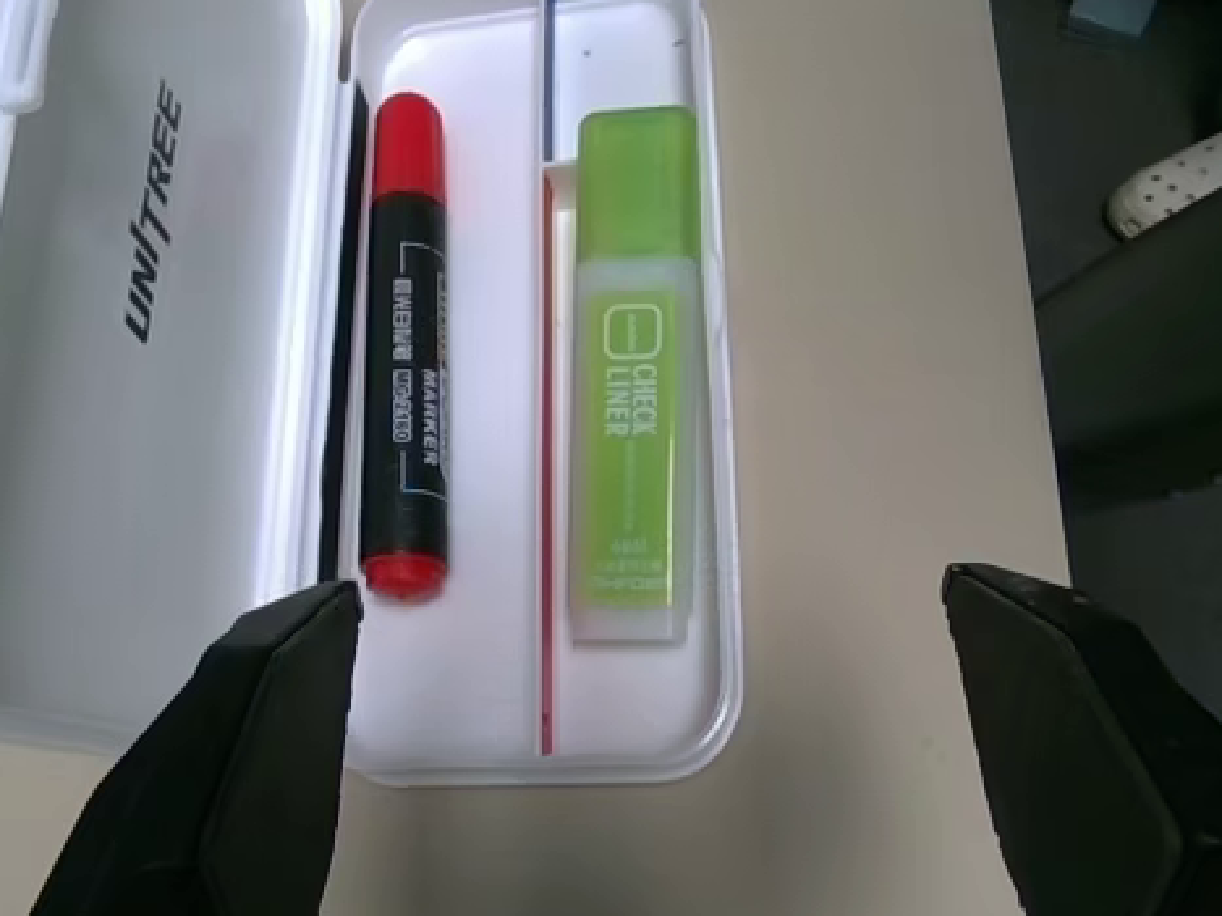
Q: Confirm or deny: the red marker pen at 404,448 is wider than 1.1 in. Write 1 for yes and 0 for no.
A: 0
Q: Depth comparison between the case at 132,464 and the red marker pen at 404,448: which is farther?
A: The red marker pen
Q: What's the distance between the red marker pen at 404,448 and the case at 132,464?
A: 5.8 cm
